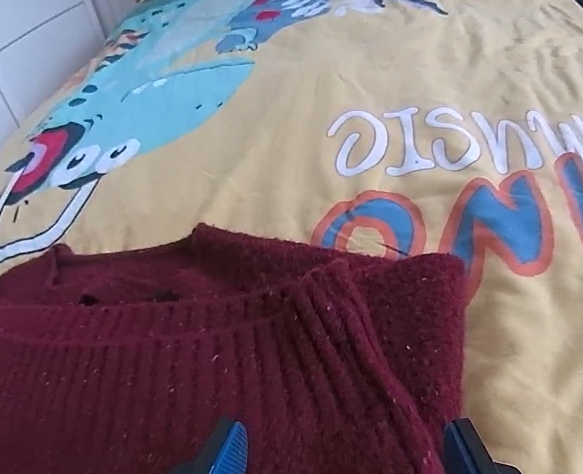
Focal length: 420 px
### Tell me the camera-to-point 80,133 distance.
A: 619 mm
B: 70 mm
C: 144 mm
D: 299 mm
A

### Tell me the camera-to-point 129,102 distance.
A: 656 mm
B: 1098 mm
A

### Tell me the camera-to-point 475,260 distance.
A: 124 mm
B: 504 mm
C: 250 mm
C

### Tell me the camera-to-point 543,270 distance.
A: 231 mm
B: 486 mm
A

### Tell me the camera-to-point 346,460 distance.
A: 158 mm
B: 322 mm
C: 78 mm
A

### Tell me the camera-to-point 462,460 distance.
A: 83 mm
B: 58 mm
A

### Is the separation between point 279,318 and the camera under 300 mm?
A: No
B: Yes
B

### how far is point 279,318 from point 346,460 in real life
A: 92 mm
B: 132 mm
A

